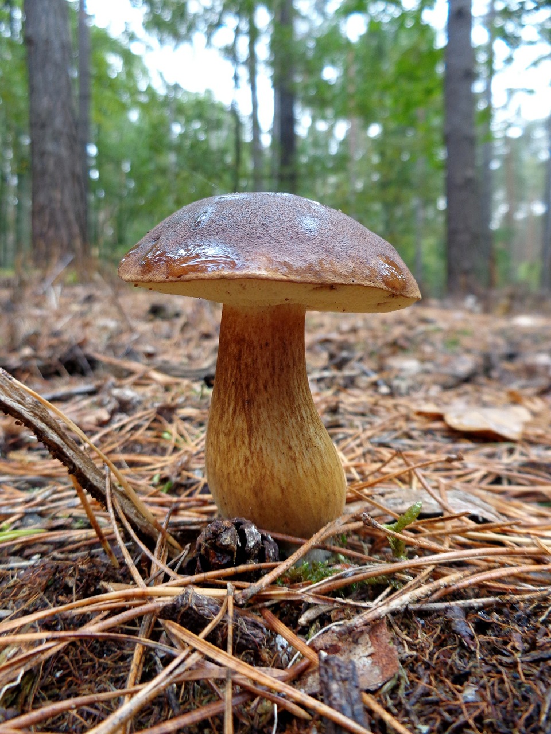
[request] Does the gap between the lens and the mushroom cap at column 270, row 256 exceed 30 centimetres?
[reply] no
[request] Which is farther from the spot the photo was taken from, the dead leaf at column 430, row 503 or the mushroom stem at column 270, row 426?
[reply] dead leaf
[request] From the camera, how far is the mushroom at column 271, row 340 in cm? No need to be exact.
[reply] 18
[request] Does point column 264, row 419 sit beyond the 40 centimetres mark from the camera?
[reply] no
[request] How far away from the viewer does point column 286, row 243 sit in cm? No need to be exact.
[reply] 14
